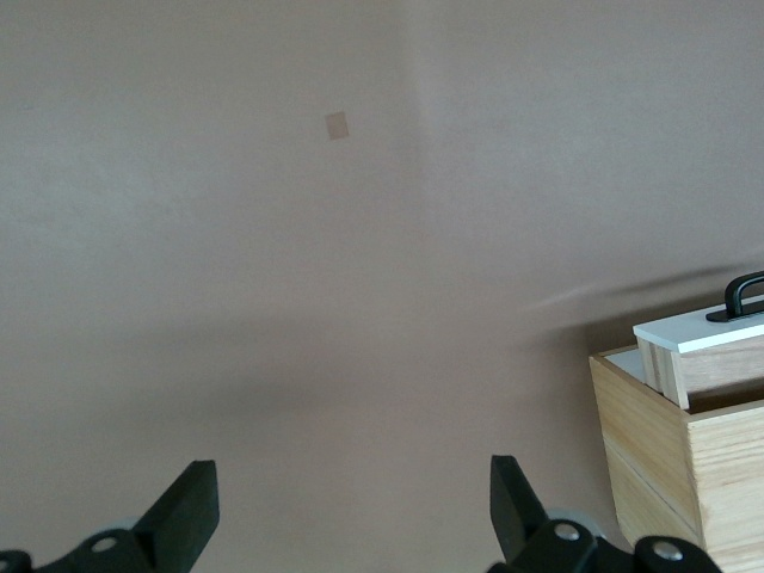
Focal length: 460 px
Along the gripper's forward direction, how far do the fingertips have left to the handle at x=733, y=293?
[1] 26.2 cm
[2] 64.6 cm
[3] 16.7 cm
[4] 41.1 cm
1
From what the wrist cam shows, up or down to be dead-on the handle at x=733, y=293?
[1] down
[2] up
2
How far should you strafe to line up with the handle at x=733, y=293?
[1] 33.0 cm to the left
[2] 33.0 cm to the right
2
